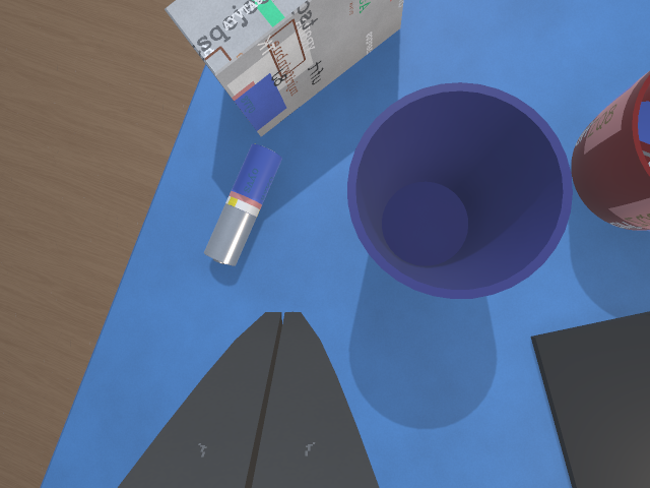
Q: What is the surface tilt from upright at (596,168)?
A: ~3°
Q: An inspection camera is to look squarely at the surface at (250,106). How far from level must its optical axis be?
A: ~0°
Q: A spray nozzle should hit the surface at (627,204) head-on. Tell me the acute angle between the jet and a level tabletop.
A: ~2°
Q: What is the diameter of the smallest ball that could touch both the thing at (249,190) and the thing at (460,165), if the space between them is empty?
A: ~57mm
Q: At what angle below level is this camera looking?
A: ~82°
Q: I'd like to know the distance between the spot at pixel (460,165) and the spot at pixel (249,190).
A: ~107mm
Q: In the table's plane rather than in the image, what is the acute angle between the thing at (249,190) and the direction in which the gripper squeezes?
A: ~66°
